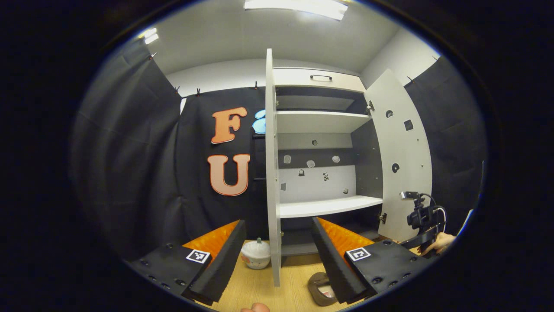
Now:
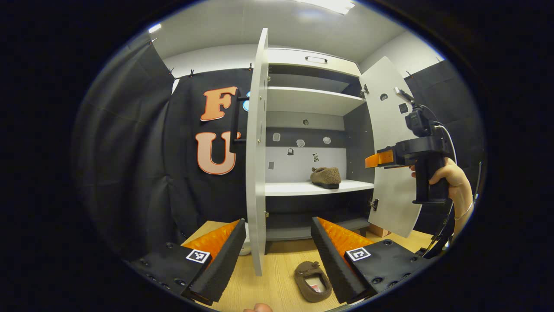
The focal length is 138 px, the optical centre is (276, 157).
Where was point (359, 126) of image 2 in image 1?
[366, 143]
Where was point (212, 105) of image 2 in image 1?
[222, 128]
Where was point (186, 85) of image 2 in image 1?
[193, 105]
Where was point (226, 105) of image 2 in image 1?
[235, 128]
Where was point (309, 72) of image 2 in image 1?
[315, 92]
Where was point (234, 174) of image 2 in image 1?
[248, 195]
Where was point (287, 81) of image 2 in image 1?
[294, 102]
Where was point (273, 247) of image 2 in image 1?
[288, 261]
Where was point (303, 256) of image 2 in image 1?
[316, 267]
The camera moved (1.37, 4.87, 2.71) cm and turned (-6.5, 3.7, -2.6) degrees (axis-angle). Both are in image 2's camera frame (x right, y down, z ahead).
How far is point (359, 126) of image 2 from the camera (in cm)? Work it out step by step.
Match in image 1: (366, 143)
Lens distortion: too large to triangulate
Depth: about 63.8 cm
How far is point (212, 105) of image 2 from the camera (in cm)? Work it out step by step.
Match in image 1: (222, 128)
Lens distortion: too large to triangulate
Depth: about 83.9 cm
